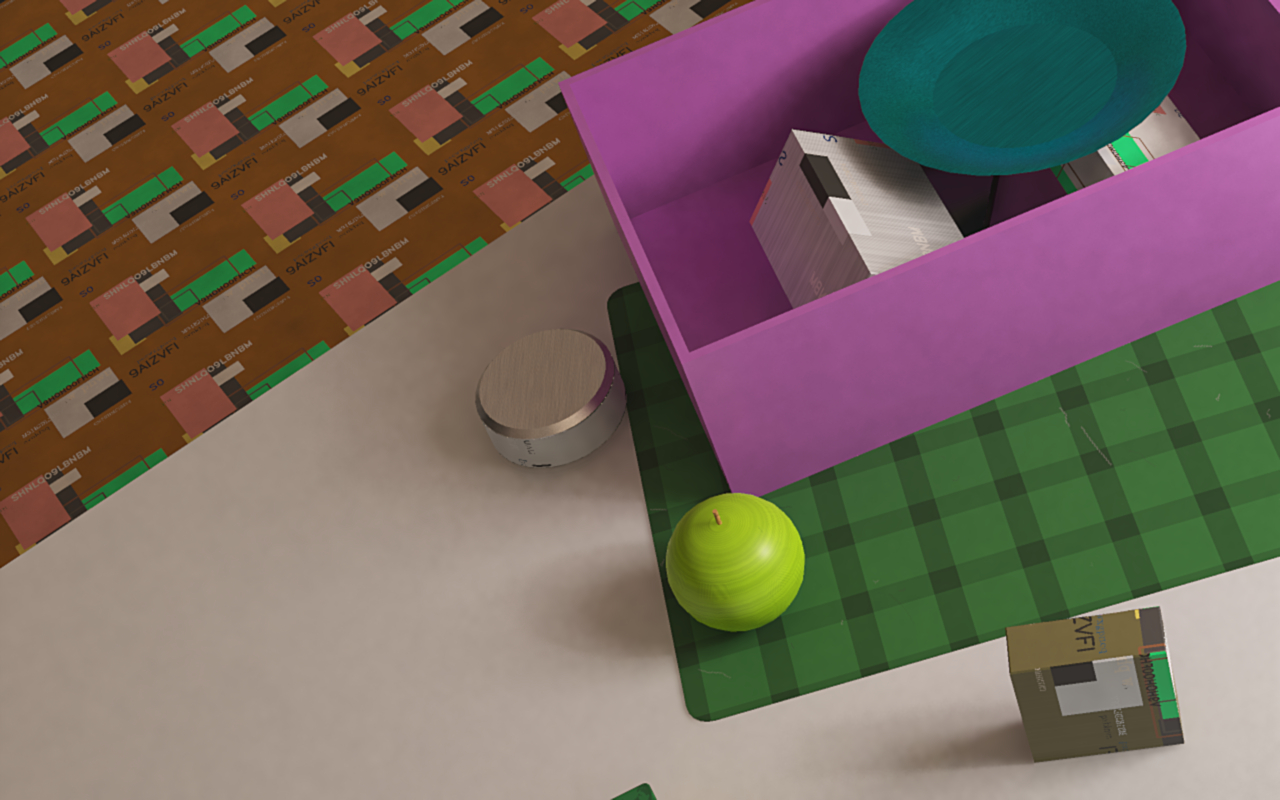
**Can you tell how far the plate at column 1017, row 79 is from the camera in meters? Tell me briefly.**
Estimated at 1.37 m.

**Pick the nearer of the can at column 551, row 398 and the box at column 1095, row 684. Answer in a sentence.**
The box sits closer.

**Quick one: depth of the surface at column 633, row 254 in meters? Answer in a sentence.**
It's about 1.31 m away.

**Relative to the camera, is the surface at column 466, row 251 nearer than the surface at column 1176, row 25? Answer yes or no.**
No.

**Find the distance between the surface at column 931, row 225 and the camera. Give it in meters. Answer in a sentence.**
It's about 1.34 m away.

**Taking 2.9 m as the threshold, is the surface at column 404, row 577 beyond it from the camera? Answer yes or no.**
No.

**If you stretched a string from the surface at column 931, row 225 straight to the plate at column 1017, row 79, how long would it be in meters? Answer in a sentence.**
The distance is about 0.11 m.

